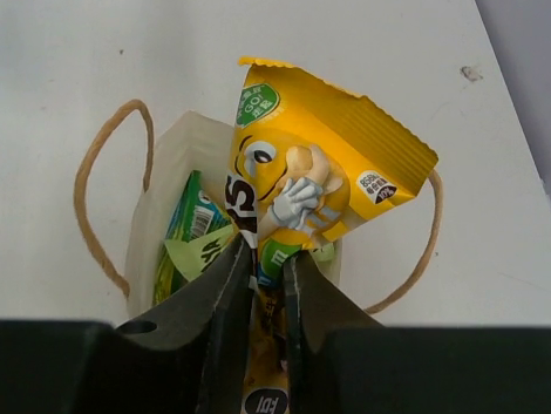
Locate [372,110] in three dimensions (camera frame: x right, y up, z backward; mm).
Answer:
(25, 25, -119)

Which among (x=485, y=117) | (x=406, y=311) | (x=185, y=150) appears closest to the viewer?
(x=185, y=150)

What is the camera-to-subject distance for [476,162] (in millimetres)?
545

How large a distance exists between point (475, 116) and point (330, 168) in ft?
1.715

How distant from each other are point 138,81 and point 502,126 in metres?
0.448

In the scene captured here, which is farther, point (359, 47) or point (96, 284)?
point (359, 47)

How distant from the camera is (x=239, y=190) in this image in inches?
5.03

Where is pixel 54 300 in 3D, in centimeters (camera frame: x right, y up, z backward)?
(-19.0, -8.1, -40.1)

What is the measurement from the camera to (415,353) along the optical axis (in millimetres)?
33

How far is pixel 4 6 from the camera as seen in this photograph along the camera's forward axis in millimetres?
501

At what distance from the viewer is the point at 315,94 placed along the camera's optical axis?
123 millimetres

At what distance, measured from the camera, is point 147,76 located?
50.2 centimetres

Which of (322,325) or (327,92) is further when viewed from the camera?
(327,92)

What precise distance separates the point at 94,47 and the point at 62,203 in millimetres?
186

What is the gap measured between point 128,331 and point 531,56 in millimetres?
647

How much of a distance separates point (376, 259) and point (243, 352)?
377 mm

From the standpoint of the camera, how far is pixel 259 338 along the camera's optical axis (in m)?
0.124

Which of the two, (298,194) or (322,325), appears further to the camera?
(298,194)

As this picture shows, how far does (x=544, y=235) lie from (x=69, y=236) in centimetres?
51.3

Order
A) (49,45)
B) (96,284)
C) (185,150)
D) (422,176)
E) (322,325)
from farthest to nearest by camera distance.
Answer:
(49,45)
(96,284)
(185,150)
(422,176)
(322,325)

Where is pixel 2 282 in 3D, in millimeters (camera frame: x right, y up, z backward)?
(-233, -64, -398)

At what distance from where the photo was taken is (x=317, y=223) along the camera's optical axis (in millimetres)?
121

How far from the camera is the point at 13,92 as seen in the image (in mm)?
465
